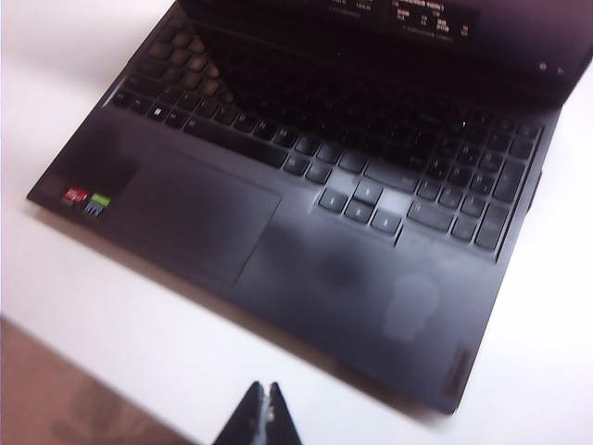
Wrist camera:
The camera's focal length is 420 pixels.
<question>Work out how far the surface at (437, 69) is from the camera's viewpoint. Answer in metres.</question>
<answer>Approximately 0.339 m</answer>
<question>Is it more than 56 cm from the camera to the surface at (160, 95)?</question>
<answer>No</answer>
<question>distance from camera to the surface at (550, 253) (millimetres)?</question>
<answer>Approximately 295 mm</answer>
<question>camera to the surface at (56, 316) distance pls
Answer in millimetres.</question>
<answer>Approximately 322 mm</answer>
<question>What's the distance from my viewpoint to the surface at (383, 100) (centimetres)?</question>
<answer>Approximately 33.8 cm</answer>
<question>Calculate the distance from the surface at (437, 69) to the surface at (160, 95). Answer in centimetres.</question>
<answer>Approximately 23.4 cm</answer>
